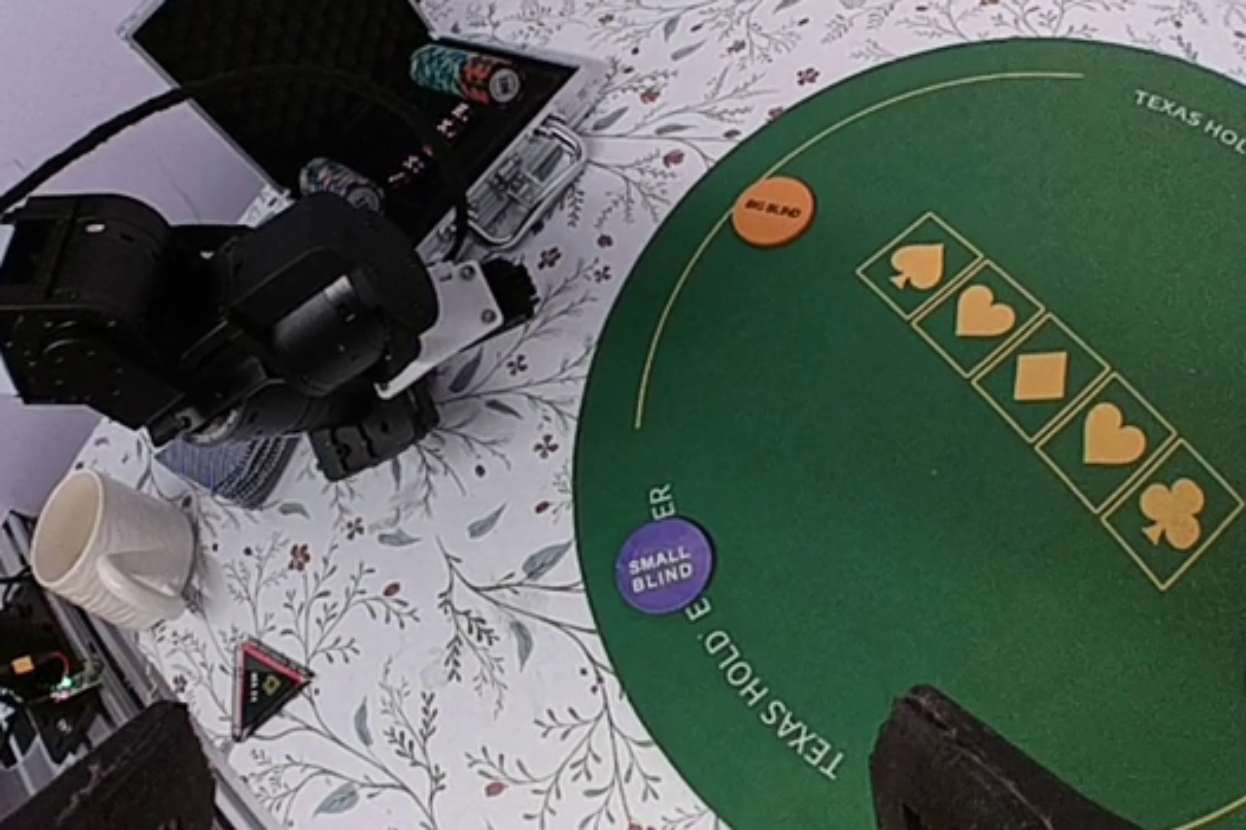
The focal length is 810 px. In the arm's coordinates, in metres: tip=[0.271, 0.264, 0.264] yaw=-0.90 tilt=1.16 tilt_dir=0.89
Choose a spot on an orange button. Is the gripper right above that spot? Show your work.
Orange button: at (776, 206)
Going straight down, the gripper lands at: (835, 809)
Gap right in the image ~ 0.033 m (measured in the arm's xy plane; from this camera angle, the point appears left of the landing spot)
Gap up in the image ~ 0.316 m
Image right, in the arm's axes = (cos(yaw), sin(yaw)) = (cos(-0.90), sin(-0.90)) = (0.622, -0.783)
Image up, in the arm's axes = (-sin(yaw), cos(yaw)) = (0.783, 0.622)
Move = gap right * image right + gap up * image up = 0.033 * (0.622, -0.783) + 0.316 * (0.783, 0.622) = (0.268, 0.171) m
Target = tip + move = (0.271, 0.264) + (0.268, 0.171) = (0.539, 0.435) m
Length of the move = sqrt(0.268**2 + 0.171**2) = 0.318 m
Lined up (within 0.02 m)? 0.318 >= 0.02, so no
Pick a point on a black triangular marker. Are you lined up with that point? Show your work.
Black triangular marker: at (273, 679)
Going straight down, the gripper lands at: (835, 809)
Gap right in the image ~ -0.306 m
Gap up in the image ~ 0.095 m
Image right, in the arm's axes = (cos(yaw), sin(yaw)) = (cos(-0.90), sin(-0.90)) = (0.622, -0.783)
Image up, in the arm's axes = (-sin(yaw), cos(yaw)) = (0.783, 0.622)
Move = gap right * image right + gap up * image up = -0.306 * (0.622, -0.783) + 0.095 * (0.783, 0.622) = (-0.116, 0.299) m
Target = tip + move = (0.271, 0.264) + (-0.116, 0.299) = (0.155, 0.563) m
Length of the move = sqrt((-0.116)**2 + 0.299**2) = 0.321 m
Lined up (within 0.02 m)? 0.321 >= 0.02, so no
